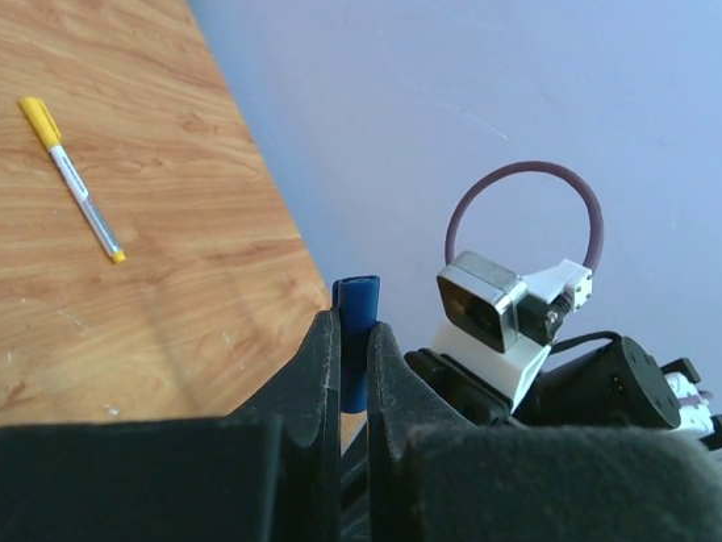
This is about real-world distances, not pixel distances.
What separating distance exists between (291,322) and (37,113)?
13.49 inches

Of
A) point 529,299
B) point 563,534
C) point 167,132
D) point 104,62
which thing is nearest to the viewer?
point 563,534

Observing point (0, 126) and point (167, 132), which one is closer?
point (0, 126)

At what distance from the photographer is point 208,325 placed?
475 mm

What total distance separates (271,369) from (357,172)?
1.207ft

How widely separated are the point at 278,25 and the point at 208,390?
603 millimetres

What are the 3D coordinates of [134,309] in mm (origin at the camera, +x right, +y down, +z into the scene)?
(-177, 30, 400)

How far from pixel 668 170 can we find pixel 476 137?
0.842 ft

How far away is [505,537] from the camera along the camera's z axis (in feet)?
0.10

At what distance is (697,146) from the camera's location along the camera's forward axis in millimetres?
662

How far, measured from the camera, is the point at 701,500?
0.105 feet

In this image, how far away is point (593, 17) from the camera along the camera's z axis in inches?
26.70

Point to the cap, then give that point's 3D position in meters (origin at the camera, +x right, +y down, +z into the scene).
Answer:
(354, 325), at (-0.002, 0.014, 0.136)

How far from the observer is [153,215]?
473mm

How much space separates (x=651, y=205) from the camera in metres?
0.69

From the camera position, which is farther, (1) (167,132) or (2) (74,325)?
(1) (167,132)

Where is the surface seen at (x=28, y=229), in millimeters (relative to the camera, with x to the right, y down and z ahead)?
(-225, -28, 344)

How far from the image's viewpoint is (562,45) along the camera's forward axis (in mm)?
693
